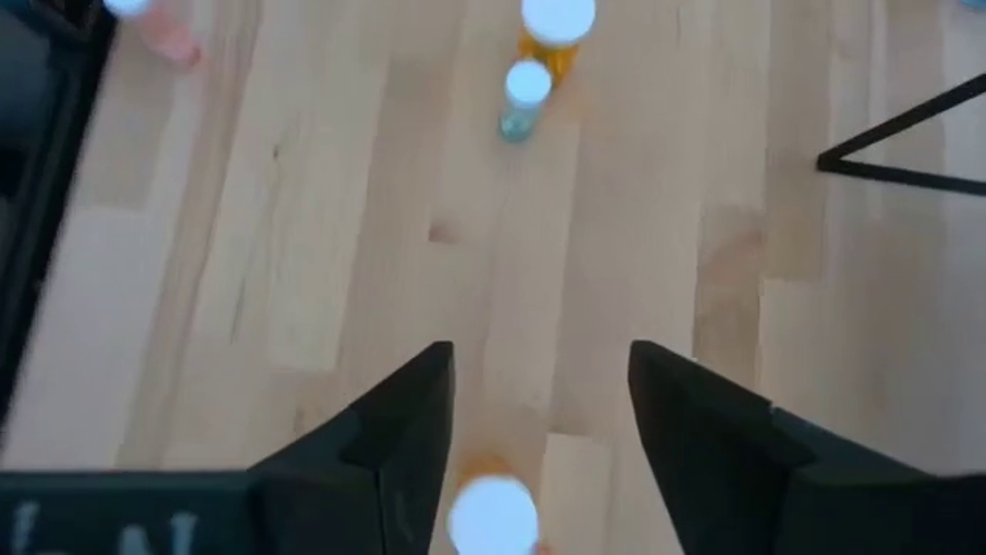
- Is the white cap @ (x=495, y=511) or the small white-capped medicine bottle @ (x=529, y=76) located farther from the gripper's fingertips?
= small white-capped medicine bottle
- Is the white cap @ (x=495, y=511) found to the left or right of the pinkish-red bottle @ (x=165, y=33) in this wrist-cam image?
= right
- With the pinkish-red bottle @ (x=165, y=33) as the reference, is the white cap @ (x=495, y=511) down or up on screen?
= down
